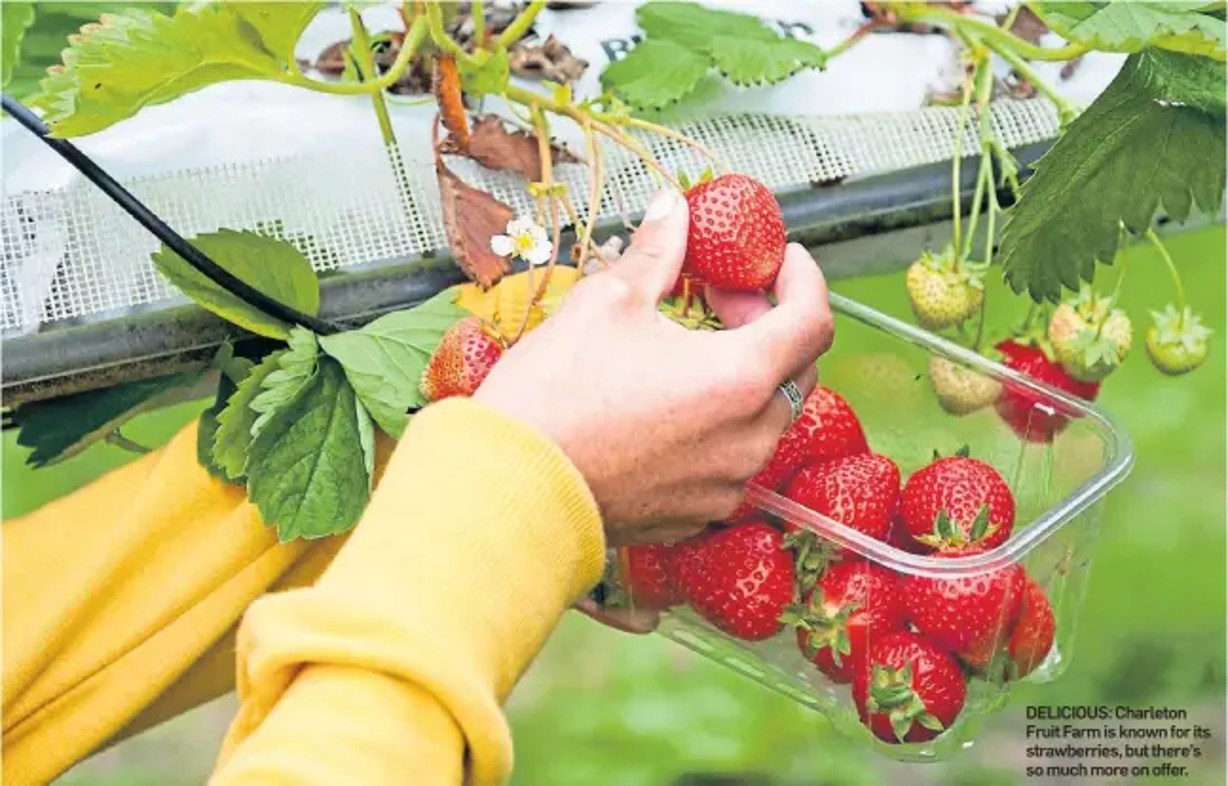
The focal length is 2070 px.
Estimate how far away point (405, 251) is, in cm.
65.3
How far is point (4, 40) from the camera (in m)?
0.66
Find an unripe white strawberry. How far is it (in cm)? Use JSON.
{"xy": [1090, 336], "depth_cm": 70.4}
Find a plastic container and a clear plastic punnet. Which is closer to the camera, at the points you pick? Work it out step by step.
Plastic container: pixel (913, 441), depth ~ 69.3 cm
Clear plastic punnet: pixel (891, 591), depth ~ 61.6 cm
Comparison: 61.6 < 69.3
Answer: clear plastic punnet
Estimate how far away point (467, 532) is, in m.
0.53
